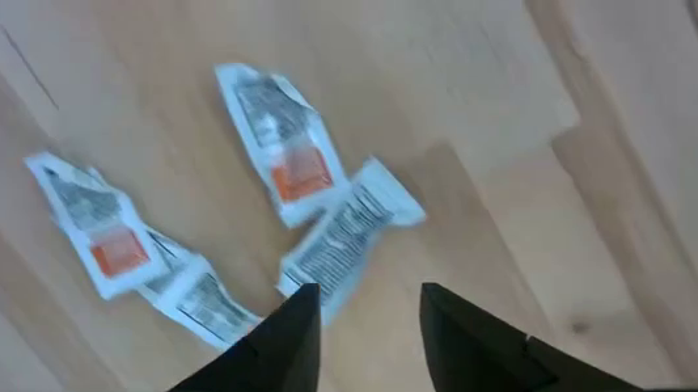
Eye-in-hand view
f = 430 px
Prompt: To push the white strip packet at <189, 295> out of the shot without it ever being centred, should the camera turn left or right?
Response: right

Prompt: I want a half-size crop that excludes the white printed packet at <96, 215>. Which half do I discard, left or right?
Response: left

Prompt: Which way should the gripper drift, left or right, to bump into the white printed packet at <96, 215>?
Response: left

